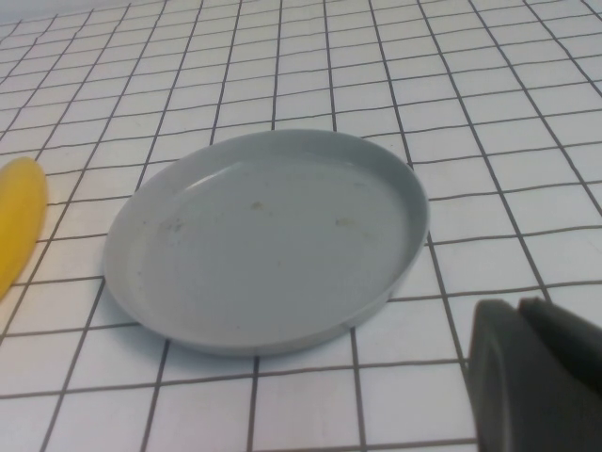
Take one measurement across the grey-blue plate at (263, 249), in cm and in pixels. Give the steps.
True size: about 18.2 cm
Opposite edges: (105, 242), (422, 242)
Size in the image = 422 - 105 = 317 px
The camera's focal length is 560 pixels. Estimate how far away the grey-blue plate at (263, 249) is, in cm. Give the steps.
Distance = focal length * true size / size in the image = 560 * 18.2 / 317 = 32.2 cm
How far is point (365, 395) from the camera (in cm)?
25.7
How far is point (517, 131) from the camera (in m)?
0.398
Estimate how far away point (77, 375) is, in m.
0.283
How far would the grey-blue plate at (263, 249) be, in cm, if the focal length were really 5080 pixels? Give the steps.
Distance = focal length * true size / size in the image = 5080 * 18.2 / 317 = 291.7 cm
